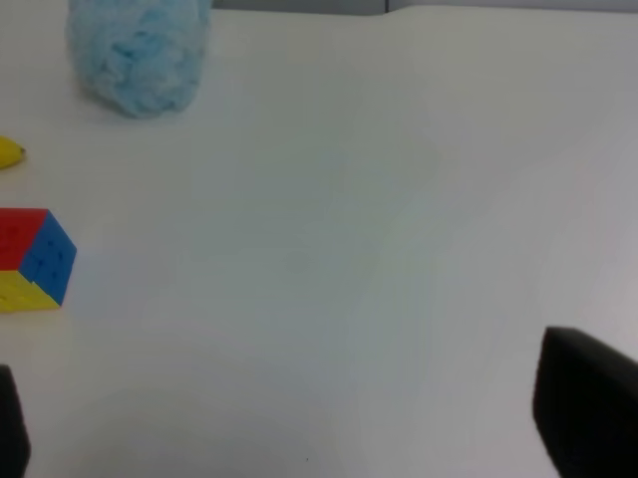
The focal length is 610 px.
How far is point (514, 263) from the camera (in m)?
0.44
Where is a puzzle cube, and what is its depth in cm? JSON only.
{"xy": [36, 248], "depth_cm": 42.6}
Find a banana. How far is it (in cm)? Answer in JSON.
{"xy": [12, 153], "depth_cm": 53.3}
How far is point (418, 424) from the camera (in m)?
0.38
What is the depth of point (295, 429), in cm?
38.0
